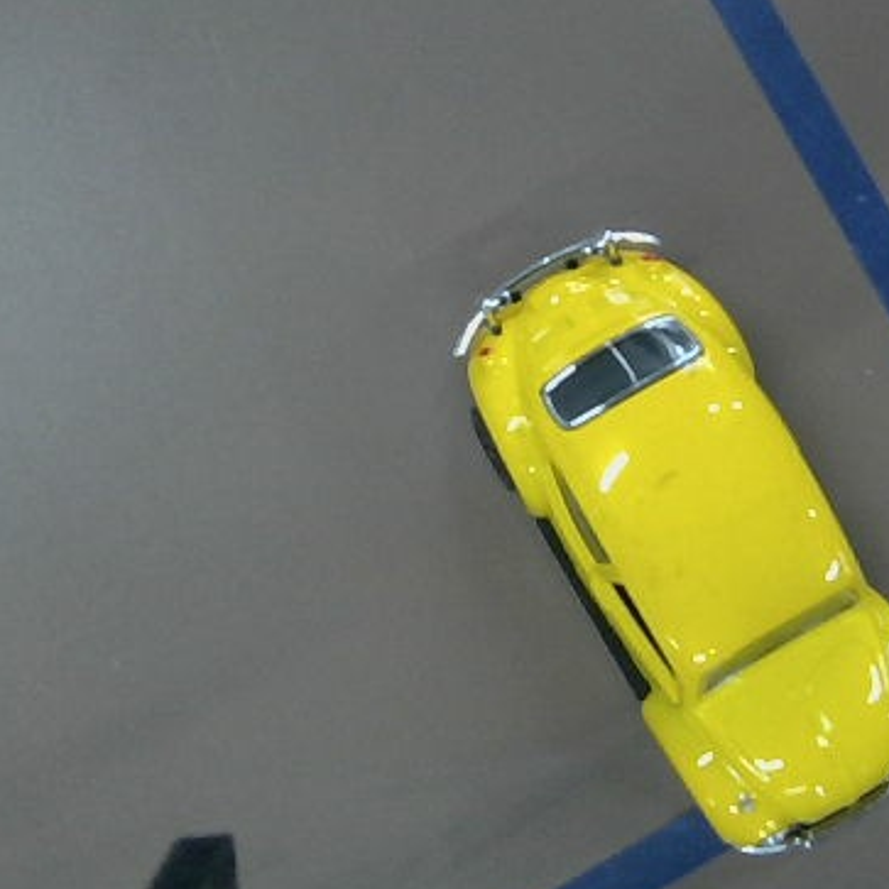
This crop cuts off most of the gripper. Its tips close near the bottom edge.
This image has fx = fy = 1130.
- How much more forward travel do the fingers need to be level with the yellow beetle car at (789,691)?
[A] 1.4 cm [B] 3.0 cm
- B
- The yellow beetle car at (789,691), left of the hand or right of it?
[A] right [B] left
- A
